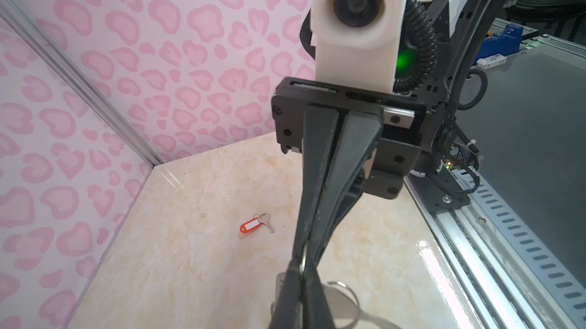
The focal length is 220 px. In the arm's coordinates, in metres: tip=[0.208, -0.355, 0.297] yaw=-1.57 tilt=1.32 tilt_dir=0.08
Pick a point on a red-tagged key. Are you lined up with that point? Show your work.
Red-tagged key: at (251, 225)
Going straight down, the gripper lands: below the image
Offset right in the image ≈ -0.178 m
Offset up in the image ≈ 0.205 m
Image right, in the arm's axes = (cos(yaw), sin(yaw)) = (cos(-1.57), sin(-1.57)) = (0.001, -1.000)
Image up, in the arm's axes = (-sin(yaw), cos(yaw)) = (1.000, 0.001)
Move = offset right × image right + offset up × image up = -0.178 × (0.001, -1.000) + 0.205 × (1.000, 0.001) = (0.205, 0.178) m
Goal = tip + move = (0.208, -0.355) + (0.205, 0.178) = (0.413, -0.177) m
Distance to move = √(0.205² + 0.178²) = 0.271 m
Lined up (within 0.02 m)? 0.271 ≥ 0.02, so no
